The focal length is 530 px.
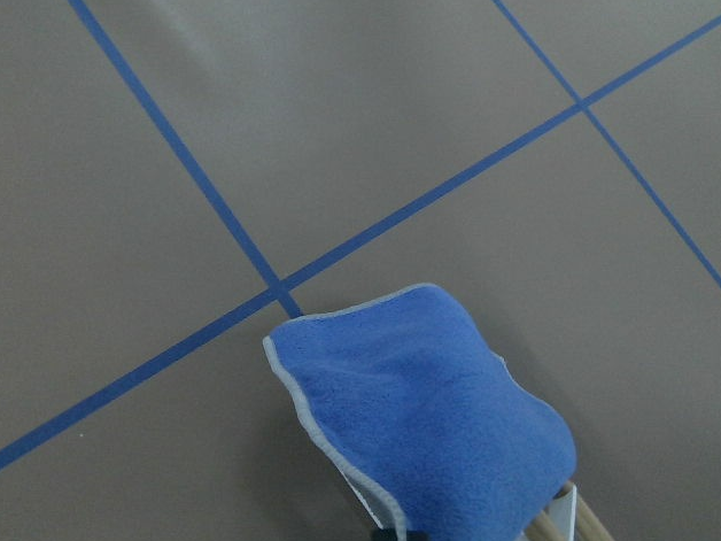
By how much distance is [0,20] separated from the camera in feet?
1.317

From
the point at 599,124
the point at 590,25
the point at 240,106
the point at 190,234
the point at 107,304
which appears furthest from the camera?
the point at 590,25

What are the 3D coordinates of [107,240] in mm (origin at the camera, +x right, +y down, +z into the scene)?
(-177, -21, 375)

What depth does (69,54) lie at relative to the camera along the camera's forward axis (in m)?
0.410

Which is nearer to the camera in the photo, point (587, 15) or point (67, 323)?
point (67, 323)

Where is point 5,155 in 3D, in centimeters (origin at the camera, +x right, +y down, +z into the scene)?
(-24.7, -8.0, 37.1)

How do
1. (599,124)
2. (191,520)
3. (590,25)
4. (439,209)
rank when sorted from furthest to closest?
(590,25), (599,124), (439,209), (191,520)

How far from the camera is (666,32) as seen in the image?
67.5 cm

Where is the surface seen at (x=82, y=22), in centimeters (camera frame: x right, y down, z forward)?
(-22.0, -19.6, 42.3)

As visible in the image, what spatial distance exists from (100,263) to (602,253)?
440 mm

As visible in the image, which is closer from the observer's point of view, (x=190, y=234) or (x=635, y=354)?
(x=190, y=234)

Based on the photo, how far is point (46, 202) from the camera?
37.0cm

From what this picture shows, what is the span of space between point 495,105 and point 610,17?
0.244m

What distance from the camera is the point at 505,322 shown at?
457 mm

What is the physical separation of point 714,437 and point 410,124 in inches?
15.84

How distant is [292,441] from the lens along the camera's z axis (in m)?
0.369

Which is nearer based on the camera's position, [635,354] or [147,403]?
[147,403]

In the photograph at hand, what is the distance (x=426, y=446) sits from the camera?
253 millimetres

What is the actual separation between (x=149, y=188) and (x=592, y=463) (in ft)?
1.357

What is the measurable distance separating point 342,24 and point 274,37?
0.071 metres

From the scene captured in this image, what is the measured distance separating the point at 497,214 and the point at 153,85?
31.3 centimetres

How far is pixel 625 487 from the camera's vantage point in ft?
1.447

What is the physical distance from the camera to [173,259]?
1.264 feet
